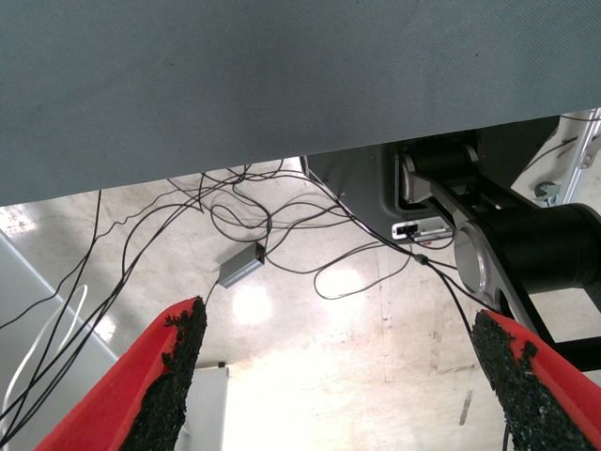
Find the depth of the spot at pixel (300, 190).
129.5 cm
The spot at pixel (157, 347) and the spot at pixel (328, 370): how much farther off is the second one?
205.4 cm
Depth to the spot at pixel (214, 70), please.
18.6 cm
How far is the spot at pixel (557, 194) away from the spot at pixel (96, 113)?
153.2 cm
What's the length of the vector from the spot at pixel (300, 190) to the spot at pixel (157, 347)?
123.3 cm
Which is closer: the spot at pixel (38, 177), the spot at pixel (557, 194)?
the spot at pixel (38, 177)
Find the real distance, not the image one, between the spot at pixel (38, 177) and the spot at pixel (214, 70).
12.7 cm
